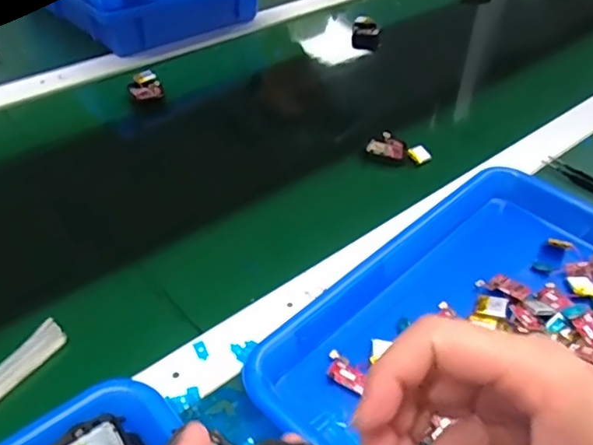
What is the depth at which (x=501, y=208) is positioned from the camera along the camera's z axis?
0.52 meters

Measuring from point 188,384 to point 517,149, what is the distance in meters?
1.20

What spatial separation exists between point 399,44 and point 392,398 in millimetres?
1240

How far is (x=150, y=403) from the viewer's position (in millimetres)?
334

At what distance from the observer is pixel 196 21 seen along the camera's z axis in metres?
0.73

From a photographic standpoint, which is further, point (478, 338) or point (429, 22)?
point (429, 22)

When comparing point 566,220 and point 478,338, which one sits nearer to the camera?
point 478,338

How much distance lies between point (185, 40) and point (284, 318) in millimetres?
466

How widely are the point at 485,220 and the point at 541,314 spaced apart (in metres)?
0.12

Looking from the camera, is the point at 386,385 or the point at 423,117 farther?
the point at 423,117

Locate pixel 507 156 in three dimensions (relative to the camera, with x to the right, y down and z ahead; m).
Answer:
(0.518, -0.161, 1.383)

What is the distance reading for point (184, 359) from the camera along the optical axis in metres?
0.39

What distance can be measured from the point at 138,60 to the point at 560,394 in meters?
0.66

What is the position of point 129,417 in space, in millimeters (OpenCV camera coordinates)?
(-97, 114, 330)

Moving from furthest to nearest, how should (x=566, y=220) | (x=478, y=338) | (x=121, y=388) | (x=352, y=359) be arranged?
(x=566, y=220)
(x=352, y=359)
(x=121, y=388)
(x=478, y=338)

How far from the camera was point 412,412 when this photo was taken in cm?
22.4

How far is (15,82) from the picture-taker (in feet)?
2.11

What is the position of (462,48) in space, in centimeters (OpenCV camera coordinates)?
(37.5, -39.3, 127.3)

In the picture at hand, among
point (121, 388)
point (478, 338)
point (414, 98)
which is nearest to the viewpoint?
point (478, 338)

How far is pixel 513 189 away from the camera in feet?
1.69

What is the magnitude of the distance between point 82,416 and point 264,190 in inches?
39.36

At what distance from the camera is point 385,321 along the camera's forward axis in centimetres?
41.2

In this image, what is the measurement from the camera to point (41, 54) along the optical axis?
71.3 centimetres
